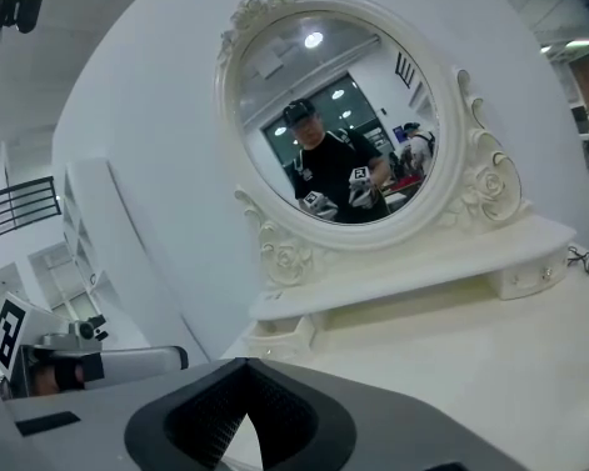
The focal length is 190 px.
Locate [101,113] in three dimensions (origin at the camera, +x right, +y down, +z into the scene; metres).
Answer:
(-1.145, -0.857, 0.730)

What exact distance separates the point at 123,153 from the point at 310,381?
1225 mm

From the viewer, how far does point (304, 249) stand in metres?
0.50

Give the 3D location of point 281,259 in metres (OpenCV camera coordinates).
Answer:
(-0.033, 0.064, 0.511)

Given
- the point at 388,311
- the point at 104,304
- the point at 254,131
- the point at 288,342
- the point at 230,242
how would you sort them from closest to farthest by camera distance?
1. the point at 288,342
2. the point at 388,311
3. the point at 254,131
4. the point at 230,242
5. the point at 104,304

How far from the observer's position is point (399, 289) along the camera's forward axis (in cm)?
33.8

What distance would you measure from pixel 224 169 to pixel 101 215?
0.79 metres

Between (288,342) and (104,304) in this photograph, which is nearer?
(288,342)

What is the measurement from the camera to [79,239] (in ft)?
2.31

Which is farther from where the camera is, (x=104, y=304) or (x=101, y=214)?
(x=104, y=304)

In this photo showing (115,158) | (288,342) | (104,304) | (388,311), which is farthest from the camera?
(104,304)

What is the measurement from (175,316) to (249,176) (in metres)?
0.88

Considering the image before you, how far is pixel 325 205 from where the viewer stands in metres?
0.48

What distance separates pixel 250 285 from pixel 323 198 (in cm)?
38.5

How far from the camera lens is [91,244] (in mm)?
604

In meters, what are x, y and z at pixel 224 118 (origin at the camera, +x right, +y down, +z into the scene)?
(-0.175, -0.327, 0.460)

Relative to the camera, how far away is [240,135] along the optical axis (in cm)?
48.6

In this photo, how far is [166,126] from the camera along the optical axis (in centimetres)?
59.4

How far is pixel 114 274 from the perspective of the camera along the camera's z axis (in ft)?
2.14

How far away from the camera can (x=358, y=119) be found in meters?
0.42

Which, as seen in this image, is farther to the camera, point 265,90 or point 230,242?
point 230,242

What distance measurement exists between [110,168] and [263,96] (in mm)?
1058

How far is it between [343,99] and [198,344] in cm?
126.3
